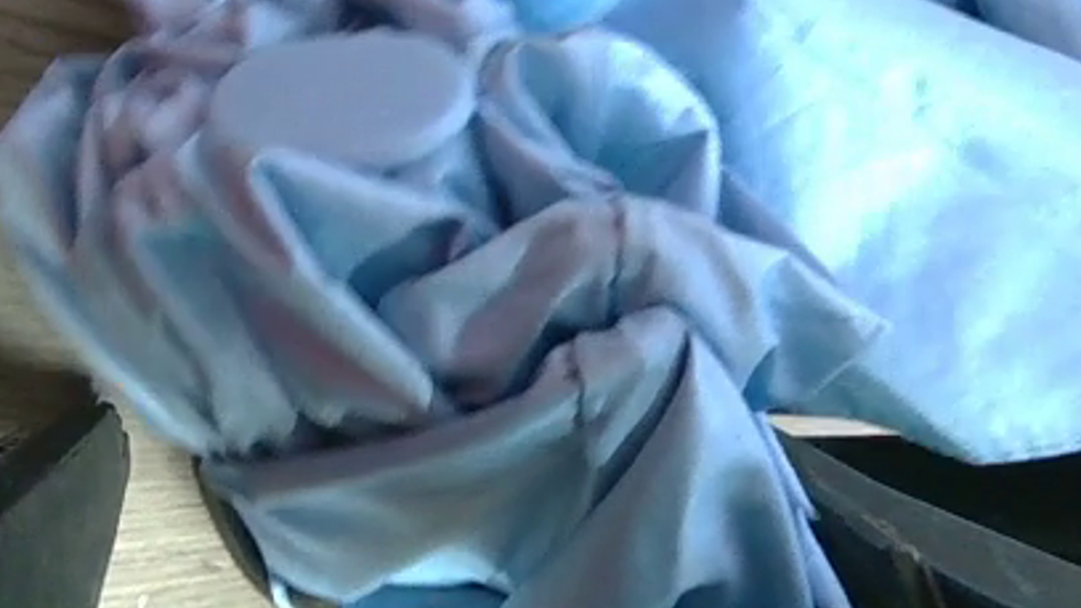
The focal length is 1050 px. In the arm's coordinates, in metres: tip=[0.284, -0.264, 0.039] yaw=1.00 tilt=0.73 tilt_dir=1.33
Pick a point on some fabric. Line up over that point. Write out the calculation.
Fabric: at (837, 152)
Spot straight below the gripper: (278, 327)
Gap right in the picture ≈ 0.051 m
Gap up in the picture ≈ 0.040 m
Picture right, in the arm's axes = (cos(yaw), sin(yaw)) = (cos(1.00), sin(1.00)) = (0.540, 0.841)
Picture up, in the arm's axes = (-sin(yaw), cos(yaw)) = (-0.841, 0.540)
Move = gap right × picture right + gap up × picture up = 0.051 × (0.540, 0.841) + 0.040 × (-0.841, 0.540) = (-0.006, 0.064) m
Goal = tip + move = (0.284, -0.264) + (-0.006, 0.064) = (0.278, -0.200) m
Distance to move = √((-0.006)² + 0.064²) = 0.064 m
Lined up before moving (within 0.02 m)? 0.064 ≥ 0.02, so no
